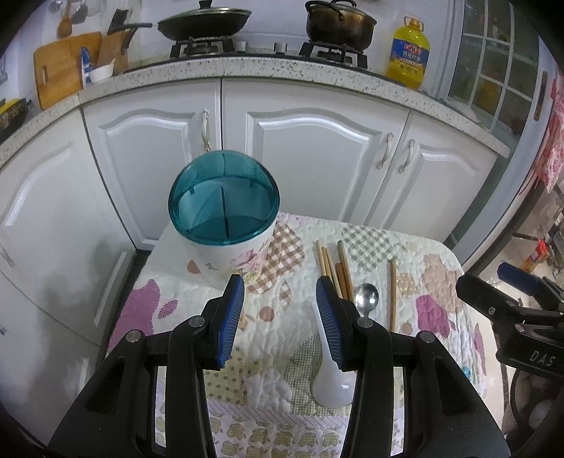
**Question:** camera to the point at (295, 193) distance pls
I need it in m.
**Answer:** 0.602 m

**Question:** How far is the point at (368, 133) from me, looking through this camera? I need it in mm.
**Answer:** 457 mm

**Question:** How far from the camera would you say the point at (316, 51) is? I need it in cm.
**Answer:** 53.4 cm

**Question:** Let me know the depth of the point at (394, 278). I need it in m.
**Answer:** 0.308 m

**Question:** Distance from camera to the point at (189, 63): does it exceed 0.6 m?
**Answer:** No

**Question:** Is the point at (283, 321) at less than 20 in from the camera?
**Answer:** Yes

